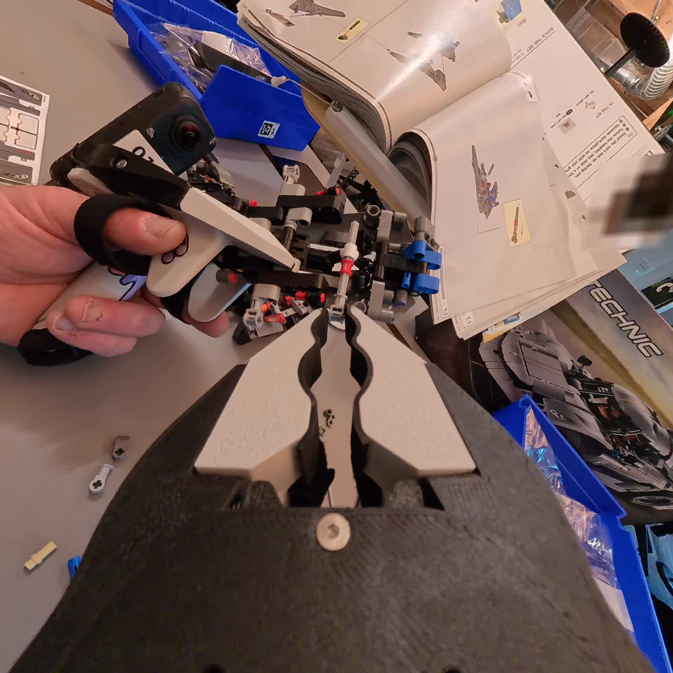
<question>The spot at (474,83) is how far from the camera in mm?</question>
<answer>approximately 312 millimetres</answer>
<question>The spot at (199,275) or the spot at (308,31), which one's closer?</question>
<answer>the spot at (199,275)</answer>
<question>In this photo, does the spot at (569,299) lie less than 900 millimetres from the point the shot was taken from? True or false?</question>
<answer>true</answer>
